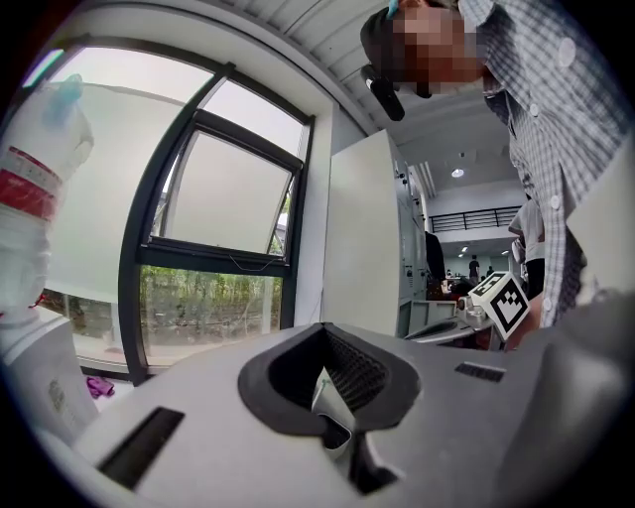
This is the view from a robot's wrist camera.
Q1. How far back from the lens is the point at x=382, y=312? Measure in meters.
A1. 0.564 m

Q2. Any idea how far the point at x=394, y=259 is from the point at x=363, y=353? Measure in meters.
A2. 0.577 m

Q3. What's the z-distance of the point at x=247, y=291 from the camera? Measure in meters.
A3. 0.935 m

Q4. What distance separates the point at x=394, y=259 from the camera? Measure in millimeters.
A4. 565 mm

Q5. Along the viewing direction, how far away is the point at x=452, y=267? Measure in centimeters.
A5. 451.6 cm

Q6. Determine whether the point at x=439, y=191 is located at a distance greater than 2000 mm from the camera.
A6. yes

